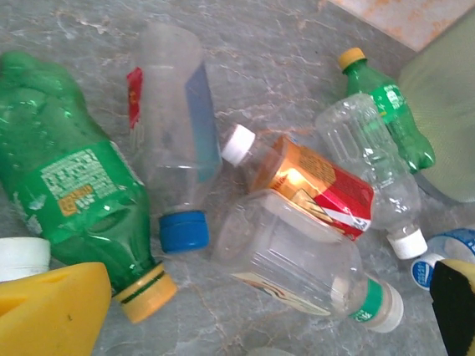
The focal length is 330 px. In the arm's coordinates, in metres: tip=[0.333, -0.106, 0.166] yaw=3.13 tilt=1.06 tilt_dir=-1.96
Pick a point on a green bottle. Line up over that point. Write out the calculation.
Green bottle: pixel (71, 193)
Where the gripper would land: (159, 303)
Error right in the image ≈ -0.055 m
Error up in the image ≈ 0.047 m
Image right, in the arm's axes = (cos(yaw), sin(yaw)) = (cos(3.13), sin(3.13)) = (-1.000, 0.012)
Image up, in the arm's axes = (-sin(yaw), cos(yaw)) = (-0.012, -1.000)
Move = error right * image right + error up * image up = -0.055 * (-1.000, 0.012) + 0.047 * (-0.012, -1.000) = (0.054, -0.048) m
Target = tip + move = (0.333, -0.106) + (0.054, -0.048) = (0.387, -0.154) m
Length of the move = sqrt(0.054^2 + (-0.048)^2) = 0.072 m
Already lined up (within 0.02 m)? 0.072 >= 0.02, so no
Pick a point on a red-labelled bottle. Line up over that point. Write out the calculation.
Red-labelled bottle: pixel (314, 185)
Where the gripper would land: (159, 303)
Error right in the image ≈ 0.101 m
Error up in the image ≈ 0.085 m
Image right, in the arm's axes = (cos(yaw), sin(yaw)) = (cos(3.13), sin(3.13)) = (-1.000, 0.012)
Image up, in the arm's axes = (-sin(yaw), cos(yaw)) = (-0.012, -1.000)
Move = error right * image right + error up * image up = 0.101 * (-1.000, 0.012) + 0.085 * (-0.012, -1.000) = (-0.102, -0.084) m
Target = tip + move = (0.333, -0.106) + (-0.102, -0.084) = (0.231, -0.190) m
Length of the move = sqrt((-0.102)^2 + (-0.084)^2) = 0.132 m
Already lined up (within 0.02 m)? 0.132 >= 0.02, so no
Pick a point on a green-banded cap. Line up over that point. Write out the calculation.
Green-banded cap: pixel (384, 307)
Where the gripper would land: (159, 303)
Error right in the image ≈ 0.177 m
Error up in the image ≈ 0.002 m
Image right, in the arm's axes = (cos(yaw), sin(yaw)) = (cos(3.13), sin(3.13)) = (-1.000, 0.012)
Image up, in the arm's axes = (-sin(yaw), cos(yaw)) = (-0.012, -1.000)
Move = error right * image right + error up * image up = 0.177 * (-1.000, 0.012) + 0.002 * (-0.012, -1.000) = (-0.177, 0.000) m
Target = tip + move = (0.333, -0.106) + (-0.177, 0.000) = (0.156, -0.106) m
Length of the move = sqrt((-0.177)^2 + 0.000^2) = 0.177 m
Already lined up (within 0.02 m)? 0.177 >= 0.02, so no
